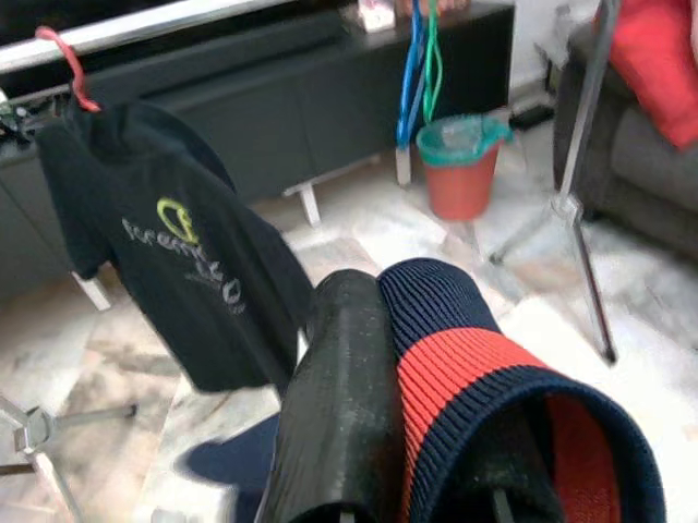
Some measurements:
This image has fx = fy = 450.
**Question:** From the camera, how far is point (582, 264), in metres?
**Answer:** 0.933 m

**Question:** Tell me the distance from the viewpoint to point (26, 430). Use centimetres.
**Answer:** 71.1 cm

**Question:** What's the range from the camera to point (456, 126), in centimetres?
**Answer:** 129.2 cm

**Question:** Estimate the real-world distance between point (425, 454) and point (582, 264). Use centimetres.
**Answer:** 99.4 cm

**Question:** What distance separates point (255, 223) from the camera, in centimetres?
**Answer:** 48.3 cm

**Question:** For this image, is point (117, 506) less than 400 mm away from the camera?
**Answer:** no

